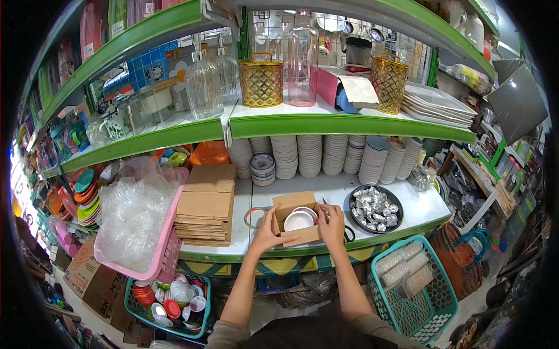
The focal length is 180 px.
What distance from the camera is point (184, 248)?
0.478 m

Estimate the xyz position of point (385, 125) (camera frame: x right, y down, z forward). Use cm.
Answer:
(22.1, -10.3, 33.3)

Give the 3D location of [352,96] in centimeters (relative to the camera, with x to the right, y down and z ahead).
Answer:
(13.3, -14.9, 30.6)

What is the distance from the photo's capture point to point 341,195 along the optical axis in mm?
646

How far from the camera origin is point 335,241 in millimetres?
421

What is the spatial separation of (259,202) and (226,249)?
0.688 ft

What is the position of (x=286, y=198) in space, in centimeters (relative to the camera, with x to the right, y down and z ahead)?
(1.0, 7.5, 52.8)

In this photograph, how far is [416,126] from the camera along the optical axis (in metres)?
0.323

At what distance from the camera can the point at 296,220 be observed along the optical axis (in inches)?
20.11

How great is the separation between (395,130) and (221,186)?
48.0 centimetres

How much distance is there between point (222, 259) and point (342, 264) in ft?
1.275

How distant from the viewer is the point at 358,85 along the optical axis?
0.314 metres

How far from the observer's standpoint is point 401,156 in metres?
0.594

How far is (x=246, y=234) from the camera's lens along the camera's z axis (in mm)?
531

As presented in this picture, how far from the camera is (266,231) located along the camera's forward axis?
457 millimetres

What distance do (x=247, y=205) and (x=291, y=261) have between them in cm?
26.1

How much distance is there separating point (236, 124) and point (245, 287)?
391 millimetres
